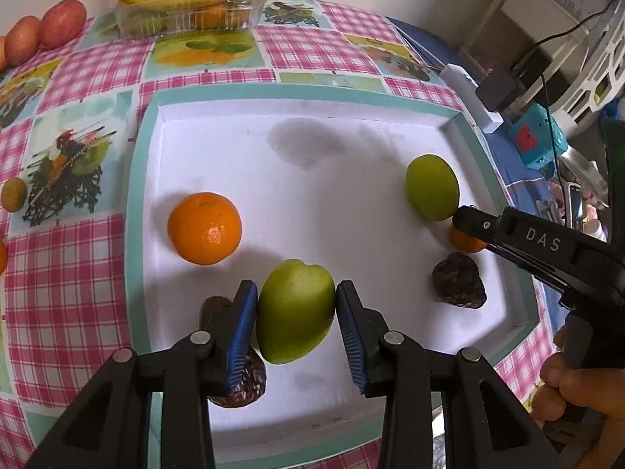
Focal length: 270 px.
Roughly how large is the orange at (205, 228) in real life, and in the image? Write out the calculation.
Actual size ≈ 3.7 cm
Opposite edges: (189, 195), (221, 260)
Size in pixels = √((221 − 189)² + (260 − 195)²) = 72 px
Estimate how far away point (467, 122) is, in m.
0.221
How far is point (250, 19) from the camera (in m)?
0.243
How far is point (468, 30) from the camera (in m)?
0.407
